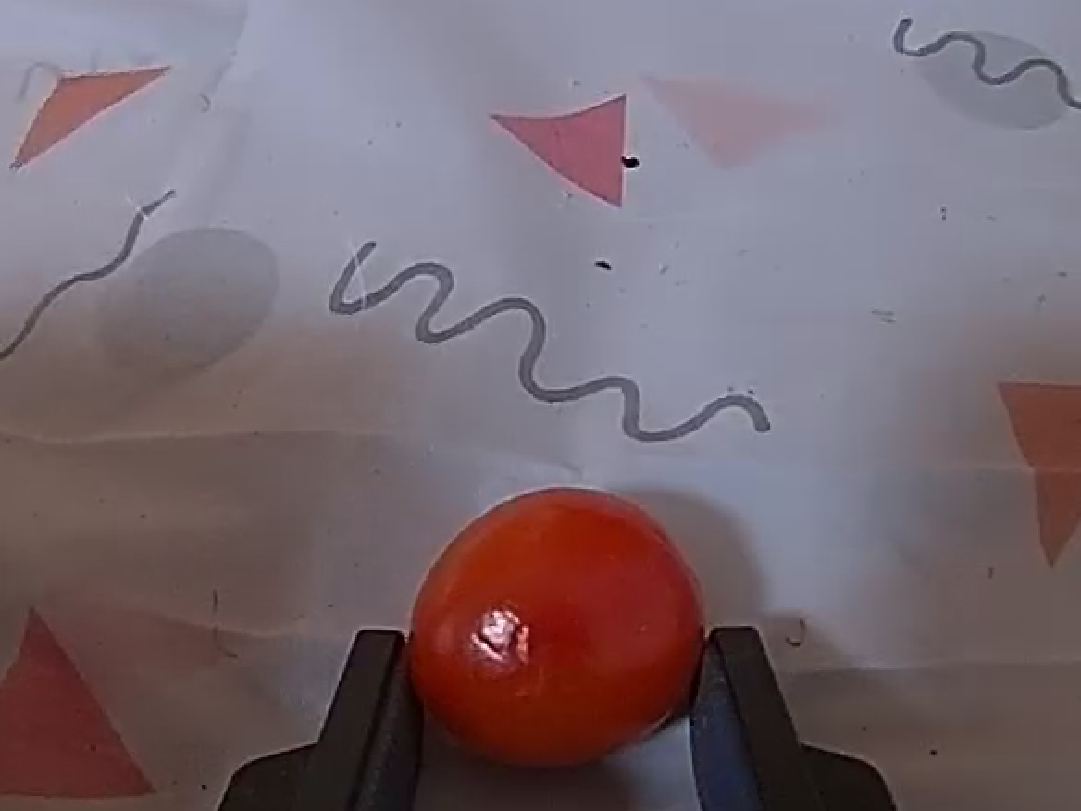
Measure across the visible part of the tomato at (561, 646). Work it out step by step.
Real span ≈ 2.8 cm
Endpoints: (493, 508), (615, 753)
Span in pixels = √((615 − 493)² + (753 − 508)²) = 274 px
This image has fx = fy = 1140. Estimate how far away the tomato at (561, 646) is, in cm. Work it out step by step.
Depth = focal length × real span / span in pixels = 1140 × 2.8 / 274 = 11.6 cm
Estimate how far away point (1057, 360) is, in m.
0.148
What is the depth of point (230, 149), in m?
0.192
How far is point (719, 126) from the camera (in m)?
0.186
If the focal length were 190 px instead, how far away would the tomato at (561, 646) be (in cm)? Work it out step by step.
Depth = focal length × real span / span in pixels = 190 × 2.8 / 274 = 1.9 cm
